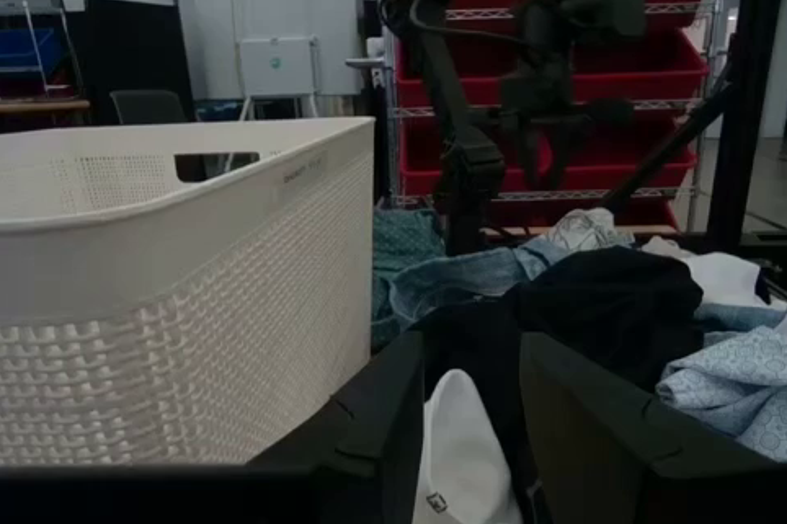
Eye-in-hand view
Align with the white bin at (133, 294): left or right?
[A] right
[B] left
[B]
how far the white cloth at (459, 456) from gripper fingers
[A] 311 mm
[B] 569 mm
[C] 170 mm
[C]
Distance from the jaw tips to the white bin at (133, 294) along the approach axis?
[A] 15 mm
[B] 28 mm
[C] 55 mm
[D] 8 mm
[B]
